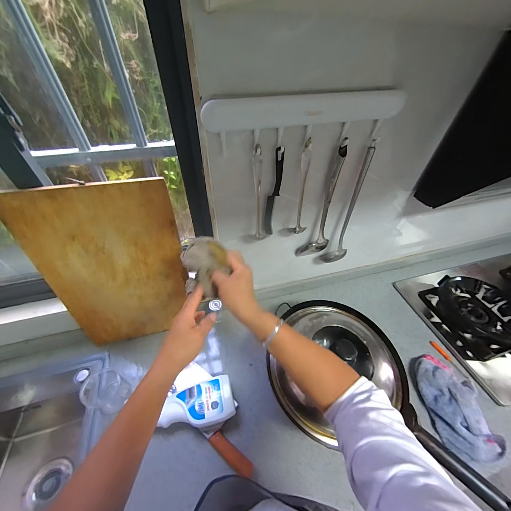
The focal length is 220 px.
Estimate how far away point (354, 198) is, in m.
0.577
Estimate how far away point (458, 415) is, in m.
0.545
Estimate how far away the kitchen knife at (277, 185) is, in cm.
51.3
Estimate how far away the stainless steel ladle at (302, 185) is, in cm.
51.7
